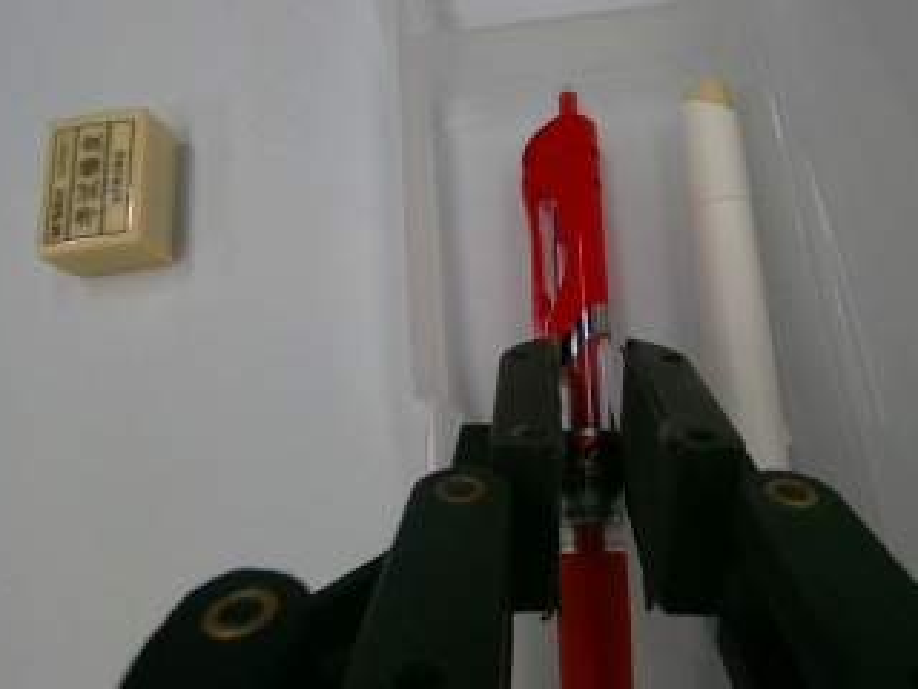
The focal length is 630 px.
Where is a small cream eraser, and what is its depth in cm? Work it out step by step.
Pixel: (107, 222)
Edges: (105, 272), (109, 114)
Apparent size = √((109 - 105)² + (272 - 114)²) = 158 px
Actual size ≈ 3.4 cm
Distance = focal length · actual size / apparent size = 630 · 3.4 / 158 = 13.6 cm
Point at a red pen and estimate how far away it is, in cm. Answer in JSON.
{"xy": [563, 205], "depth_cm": 10.0}
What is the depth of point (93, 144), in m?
0.13
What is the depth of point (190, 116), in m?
0.15
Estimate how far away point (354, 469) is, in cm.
12.2
